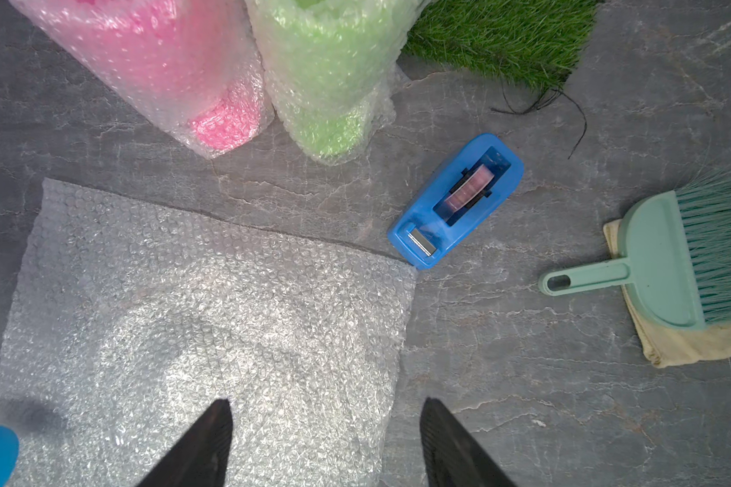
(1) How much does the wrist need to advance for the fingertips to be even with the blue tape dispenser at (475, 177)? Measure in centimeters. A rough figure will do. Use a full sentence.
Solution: In the pointing direction, the distance still to close between the jaws and the blue tape dispenser at (475, 177) is 18 cm.
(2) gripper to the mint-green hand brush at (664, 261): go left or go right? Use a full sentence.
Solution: Relative to the gripper, the mint-green hand brush at (664, 261) is on the right.
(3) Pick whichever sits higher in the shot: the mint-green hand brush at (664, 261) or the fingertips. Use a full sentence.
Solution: In the shot, the mint-green hand brush at (664, 261) appears higher than the fingertips.
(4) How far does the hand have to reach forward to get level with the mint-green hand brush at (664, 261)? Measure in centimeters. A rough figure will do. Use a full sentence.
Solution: The fingertips would draw level with the mint-green hand brush at (664, 261) after a forward move of 18 cm.
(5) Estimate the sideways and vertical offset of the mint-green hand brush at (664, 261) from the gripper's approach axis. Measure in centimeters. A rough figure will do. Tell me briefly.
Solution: It's 31 cm to the right and 4 cm down.
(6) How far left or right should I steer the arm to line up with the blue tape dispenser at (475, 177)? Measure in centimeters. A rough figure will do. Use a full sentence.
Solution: With respect to the gripper tips, the lateral displacement of the blue tape dispenser at (475, 177) is 12 cm to the right.
